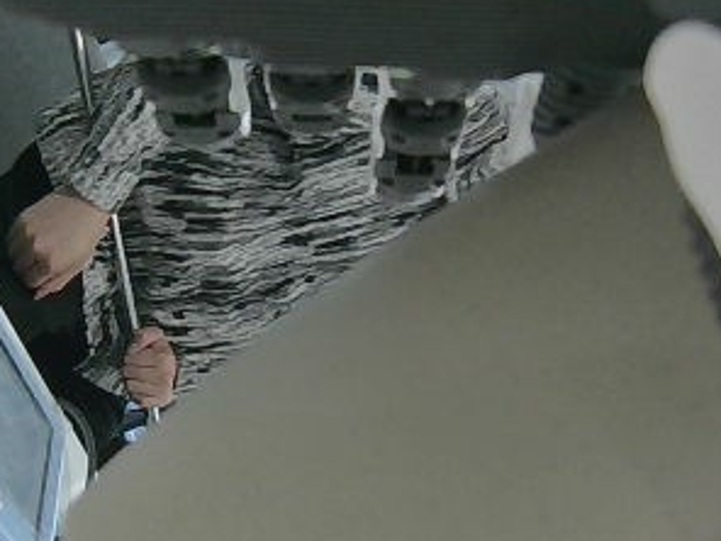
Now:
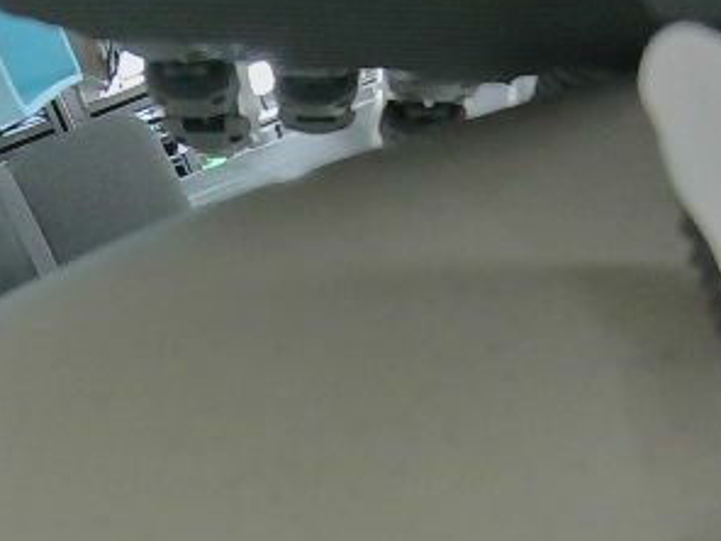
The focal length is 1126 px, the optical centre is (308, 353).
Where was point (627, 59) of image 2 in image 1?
on the gripper
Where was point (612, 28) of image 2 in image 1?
on the gripper
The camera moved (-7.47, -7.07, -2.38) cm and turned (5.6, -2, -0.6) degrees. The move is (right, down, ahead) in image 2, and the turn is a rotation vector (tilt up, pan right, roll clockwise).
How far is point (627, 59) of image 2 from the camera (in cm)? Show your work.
Match in image 1: it moves with the camera, so can't triangulate
Estimated depth: about 9.4 cm
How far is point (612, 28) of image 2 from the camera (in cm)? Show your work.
Match in image 1: it moves with the camera, so can't triangulate
Estimated depth: about 9.0 cm
